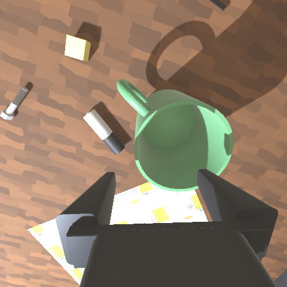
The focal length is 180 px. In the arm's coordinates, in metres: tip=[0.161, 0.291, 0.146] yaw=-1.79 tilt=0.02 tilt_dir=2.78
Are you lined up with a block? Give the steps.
Block: pixel (77, 48)
Spot straight below the gripper: (149, 131)
Offset right in the image ≈ -0.077 m
Offset up in the image ≈ 0.102 m
Image right, in the arm's axes = (cos(yaw), sin(yaw)) = (cos(-1.79), sin(-1.79)) = (-0.217, -0.976)
Image up, in the arm's axes = (-sin(yaw), cos(yaw)) = (0.976, -0.217)
Move = offset right × image right + offset up × image up = -0.077 × (-0.217, -0.976) + 0.102 × (0.976, -0.217) = (0.116, 0.053) m
Target = tip + move = (0.161, 0.291) + (0.116, 0.053) = (0.277, 0.344) m
Length of the move = √(0.116² + 0.053²) = 0.128 m
Lined up (within 0.02 m)? 0.128 ≥ 0.02, so no
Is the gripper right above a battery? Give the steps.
Battery: pixel (104, 131)
Spot straight below the gripper: (149, 131)
Offset right in the image ≈ -0.059 m
Offset up in the image ≈ 0.006 m
Image right, in the arm's axes = (cos(yaw), sin(yaw)) = (cos(-1.79), sin(-1.79)) = (-0.217, -0.976)
Image up, in the arm's axes = (-sin(yaw), cos(yaw)) = (0.976, -0.217)
Move = offset right × image right + offset up × image up = -0.059 × (-0.217, -0.976) + 0.006 × (0.976, -0.217) = (0.019, 0.056) m
Target = tip + move = (0.161, 0.291) + (0.019, 0.056) = (0.180, 0.347) m
Length of the move = √(0.019² + 0.056²) = 0.059 m
Lined up (within 0.02 m)? 0.059 ≥ 0.02, so no
